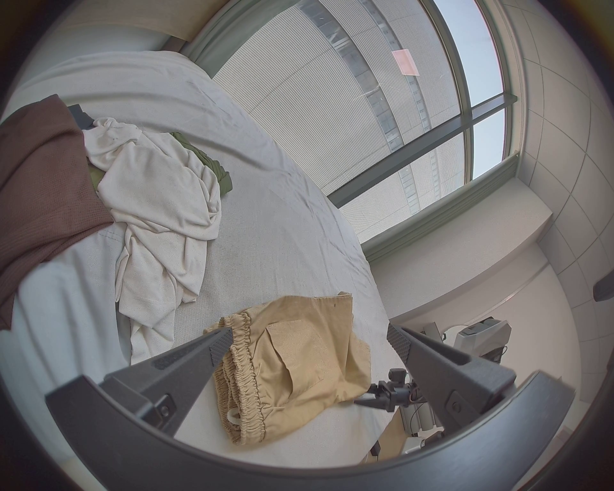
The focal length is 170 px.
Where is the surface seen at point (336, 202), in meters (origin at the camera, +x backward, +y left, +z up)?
(-1.484, -0.269, 0.403)

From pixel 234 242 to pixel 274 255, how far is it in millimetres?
105

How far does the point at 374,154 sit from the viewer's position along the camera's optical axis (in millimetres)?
1282

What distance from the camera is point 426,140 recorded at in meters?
1.11

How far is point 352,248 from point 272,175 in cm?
77.3

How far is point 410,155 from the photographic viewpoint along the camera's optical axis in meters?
1.17

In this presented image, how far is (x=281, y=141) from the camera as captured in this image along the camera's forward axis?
107.9cm

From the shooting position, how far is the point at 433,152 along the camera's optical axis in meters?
1.19

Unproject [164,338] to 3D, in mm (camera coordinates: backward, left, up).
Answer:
(-125, 149, -96)

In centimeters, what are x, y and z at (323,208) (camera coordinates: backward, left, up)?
(-100.7, -10.2, 23.4)

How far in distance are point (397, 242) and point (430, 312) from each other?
4.121ft

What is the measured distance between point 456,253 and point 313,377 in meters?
2.20

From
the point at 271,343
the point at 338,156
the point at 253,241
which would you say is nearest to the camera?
the point at 271,343

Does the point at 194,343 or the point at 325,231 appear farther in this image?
the point at 325,231

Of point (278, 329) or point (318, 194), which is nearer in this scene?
point (278, 329)

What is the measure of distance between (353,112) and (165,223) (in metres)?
1.36

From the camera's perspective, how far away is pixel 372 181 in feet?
4.38

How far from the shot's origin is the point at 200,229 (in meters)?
0.21

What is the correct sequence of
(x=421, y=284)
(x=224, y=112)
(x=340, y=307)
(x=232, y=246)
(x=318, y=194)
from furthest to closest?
(x=421, y=284)
(x=318, y=194)
(x=224, y=112)
(x=340, y=307)
(x=232, y=246)

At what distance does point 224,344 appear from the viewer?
0.269 feet

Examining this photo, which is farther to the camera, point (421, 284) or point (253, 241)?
point (421, 284)

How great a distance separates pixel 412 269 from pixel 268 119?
2123 mm
